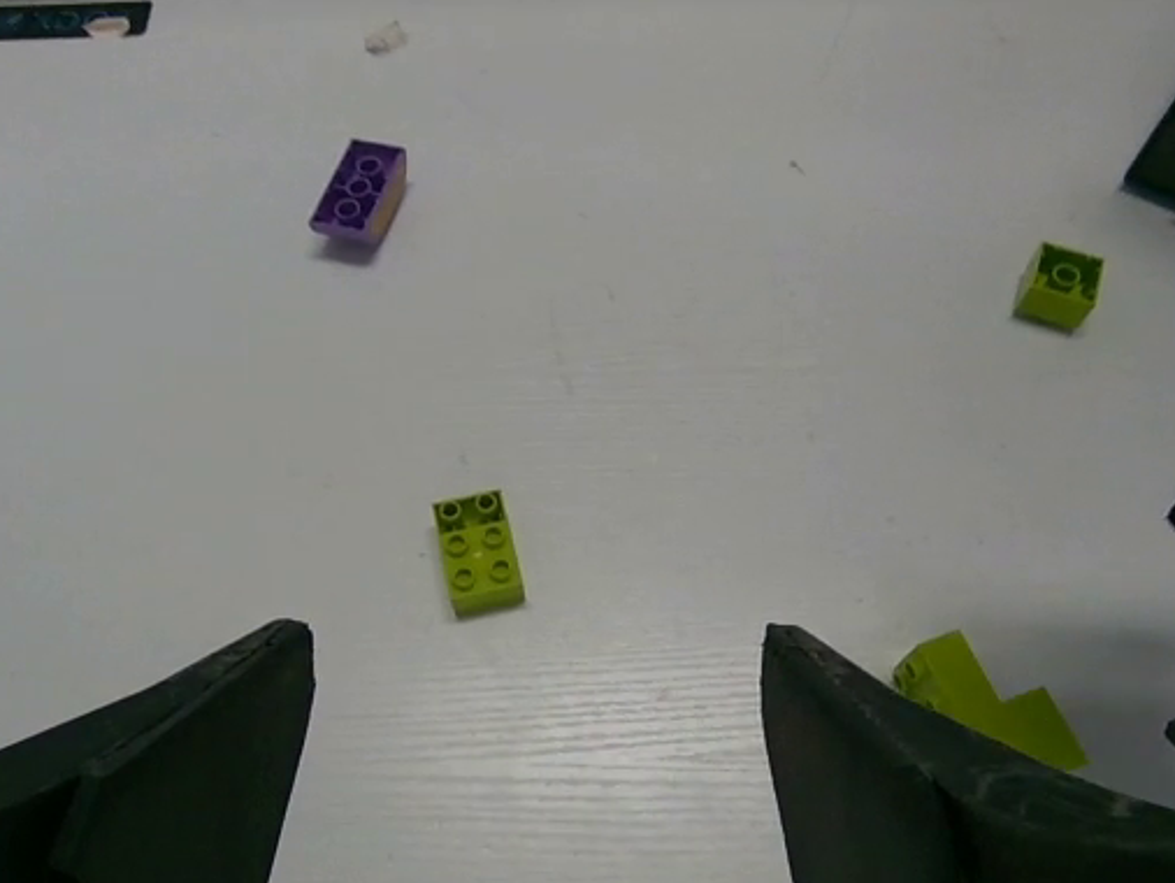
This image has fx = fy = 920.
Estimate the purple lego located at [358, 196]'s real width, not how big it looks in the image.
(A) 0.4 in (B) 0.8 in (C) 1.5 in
(C)
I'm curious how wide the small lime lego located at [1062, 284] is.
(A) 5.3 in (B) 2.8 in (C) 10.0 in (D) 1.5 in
(D)
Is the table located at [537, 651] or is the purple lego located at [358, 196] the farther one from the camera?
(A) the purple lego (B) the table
(A)
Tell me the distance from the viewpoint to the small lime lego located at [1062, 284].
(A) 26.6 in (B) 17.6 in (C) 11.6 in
(B)
